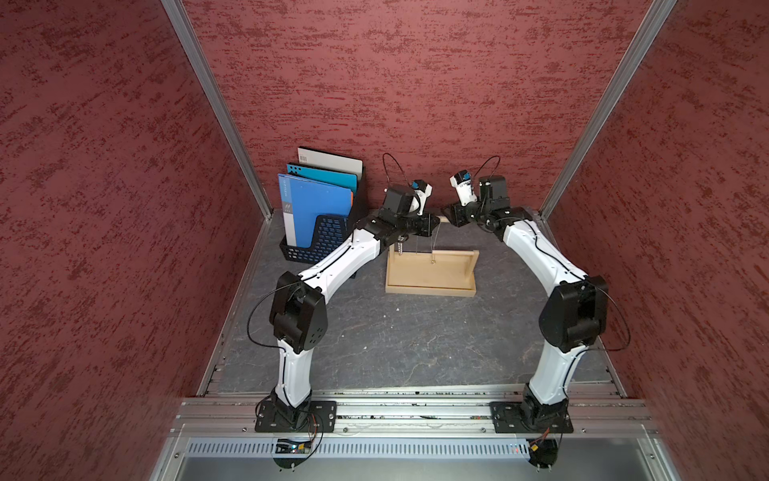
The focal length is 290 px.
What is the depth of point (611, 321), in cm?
89.3
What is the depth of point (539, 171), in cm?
111.5
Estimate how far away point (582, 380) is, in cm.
82.3
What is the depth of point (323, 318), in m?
0.521
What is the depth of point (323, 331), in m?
0.548
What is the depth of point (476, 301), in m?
0.974
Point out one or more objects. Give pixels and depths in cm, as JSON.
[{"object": "white grey folder", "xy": [328, 162], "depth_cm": 99.7}]
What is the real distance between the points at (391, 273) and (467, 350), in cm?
35.3
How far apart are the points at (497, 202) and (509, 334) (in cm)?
45.3
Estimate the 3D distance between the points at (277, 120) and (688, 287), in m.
1.207
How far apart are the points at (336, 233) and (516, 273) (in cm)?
64.8
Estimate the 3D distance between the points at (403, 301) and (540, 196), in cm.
73.9
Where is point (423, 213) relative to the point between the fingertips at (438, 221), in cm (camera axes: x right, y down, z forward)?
-5.3, -1.6, -9.2
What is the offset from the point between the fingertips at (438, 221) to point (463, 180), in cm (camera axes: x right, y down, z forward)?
5.6, -10.7, -6.4
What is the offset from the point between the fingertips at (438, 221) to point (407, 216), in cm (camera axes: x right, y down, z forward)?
-9.5, -0.6, -11.1
